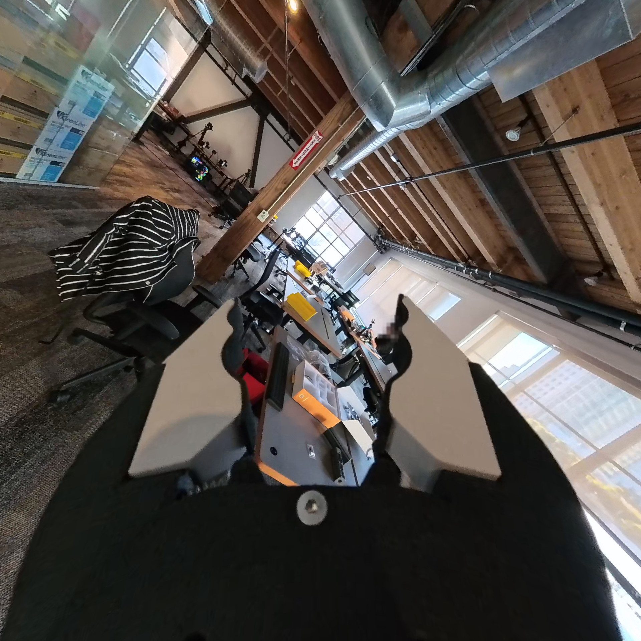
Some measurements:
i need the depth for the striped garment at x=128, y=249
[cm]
about 114.9cm
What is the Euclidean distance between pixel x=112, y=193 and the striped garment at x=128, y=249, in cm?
about 288.0cm
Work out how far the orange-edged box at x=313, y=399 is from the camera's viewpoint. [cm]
about 140.1cm
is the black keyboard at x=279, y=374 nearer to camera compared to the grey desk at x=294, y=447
no
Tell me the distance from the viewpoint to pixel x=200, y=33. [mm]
about 2708mm
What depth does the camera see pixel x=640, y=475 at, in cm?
about 273.0cm
